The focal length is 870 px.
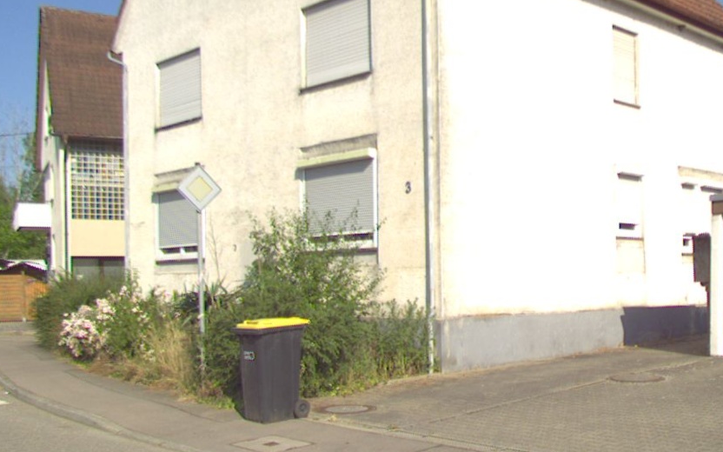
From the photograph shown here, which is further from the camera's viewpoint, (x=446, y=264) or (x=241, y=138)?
(x=241, y=138)

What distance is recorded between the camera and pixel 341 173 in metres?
14.5

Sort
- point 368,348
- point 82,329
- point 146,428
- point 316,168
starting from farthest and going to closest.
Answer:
1. point 82,329
2. point 316,168
3. point 368,348
4. point 146,428

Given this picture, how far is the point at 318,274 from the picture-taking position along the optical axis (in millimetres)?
11998

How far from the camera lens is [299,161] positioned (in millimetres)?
15510

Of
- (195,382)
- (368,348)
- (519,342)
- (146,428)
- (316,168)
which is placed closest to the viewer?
(146,428)

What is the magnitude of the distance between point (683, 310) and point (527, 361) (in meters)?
5.21

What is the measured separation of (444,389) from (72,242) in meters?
23.9

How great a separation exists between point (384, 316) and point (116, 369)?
4330mm

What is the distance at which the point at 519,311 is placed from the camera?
1373 cm

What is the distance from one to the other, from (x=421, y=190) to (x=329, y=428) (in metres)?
4.82

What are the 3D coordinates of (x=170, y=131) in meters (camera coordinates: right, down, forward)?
(-3.88, -1.87, 18.94)

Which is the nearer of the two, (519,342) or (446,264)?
(446,264)

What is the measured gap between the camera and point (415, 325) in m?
12.7

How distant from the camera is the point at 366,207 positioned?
554 inches

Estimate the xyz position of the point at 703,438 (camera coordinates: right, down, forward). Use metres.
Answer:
(3.17, 1.91, 7.61)

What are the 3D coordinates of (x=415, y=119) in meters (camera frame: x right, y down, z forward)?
(0.85, -1.55, 13.22)

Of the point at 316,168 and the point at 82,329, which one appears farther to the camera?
the point at 82,329

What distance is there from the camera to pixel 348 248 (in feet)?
39.6

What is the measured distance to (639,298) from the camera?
632 inches

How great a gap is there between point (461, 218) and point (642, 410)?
4644mm

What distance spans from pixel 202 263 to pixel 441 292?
6.75 metres

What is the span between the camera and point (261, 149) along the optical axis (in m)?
16.3
